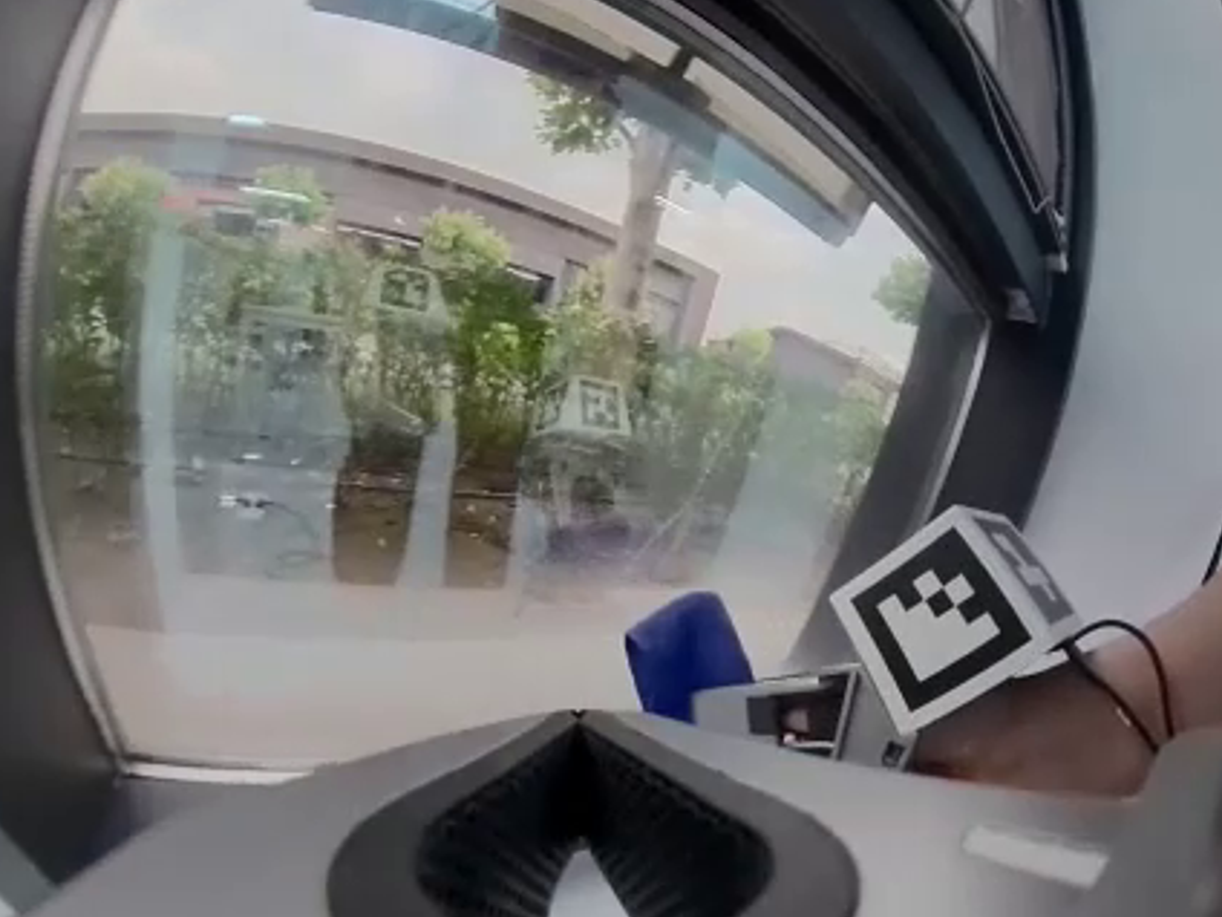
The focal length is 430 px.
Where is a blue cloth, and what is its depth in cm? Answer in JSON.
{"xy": [684, 650], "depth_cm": 25.3}
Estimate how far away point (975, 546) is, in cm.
13.1
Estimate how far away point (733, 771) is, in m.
0.074
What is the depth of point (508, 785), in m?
0.076
